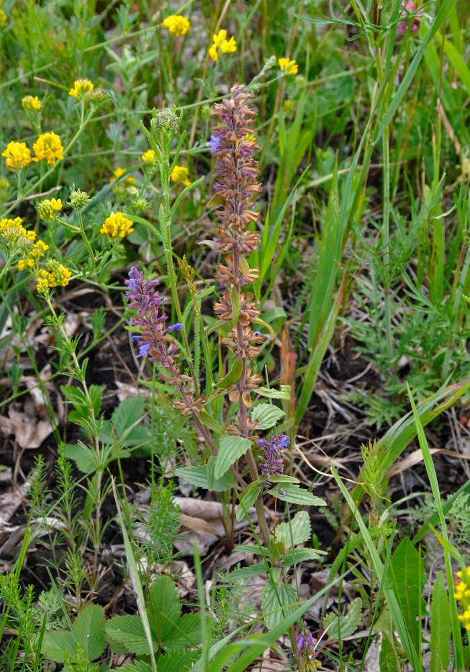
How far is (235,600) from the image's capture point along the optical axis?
1728mm

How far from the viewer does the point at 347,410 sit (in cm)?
247

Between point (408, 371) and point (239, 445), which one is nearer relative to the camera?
point (239, 445)

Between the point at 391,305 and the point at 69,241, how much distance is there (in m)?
1.67

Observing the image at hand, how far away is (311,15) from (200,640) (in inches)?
123

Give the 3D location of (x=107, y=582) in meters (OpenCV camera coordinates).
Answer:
(-0.45, 0.87, 2.01)

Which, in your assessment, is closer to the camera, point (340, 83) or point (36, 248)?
point (36, 248)

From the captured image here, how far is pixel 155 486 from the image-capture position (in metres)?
1.91

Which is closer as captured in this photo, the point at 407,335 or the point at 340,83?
the point at 407,335

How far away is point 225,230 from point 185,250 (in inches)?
61.1

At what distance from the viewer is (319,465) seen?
2270 mm

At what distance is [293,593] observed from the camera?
1.61 metres

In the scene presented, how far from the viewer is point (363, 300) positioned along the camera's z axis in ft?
9.21

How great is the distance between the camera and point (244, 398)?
151 centimetres

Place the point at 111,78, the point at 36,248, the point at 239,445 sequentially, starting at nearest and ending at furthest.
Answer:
the point at 239,445 → the point at 36,248 → the point at 111,78

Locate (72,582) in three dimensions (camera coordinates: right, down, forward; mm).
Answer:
(-510, 775, 1785)

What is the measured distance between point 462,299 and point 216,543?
132 centimetres

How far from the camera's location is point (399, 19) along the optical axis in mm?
1715

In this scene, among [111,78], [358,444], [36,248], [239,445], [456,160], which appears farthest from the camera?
[111,78]

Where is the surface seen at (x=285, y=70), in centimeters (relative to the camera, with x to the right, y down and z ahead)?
(23, -122, 263)

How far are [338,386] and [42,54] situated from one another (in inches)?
91.4

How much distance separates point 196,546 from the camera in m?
1.03

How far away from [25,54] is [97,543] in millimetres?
2712
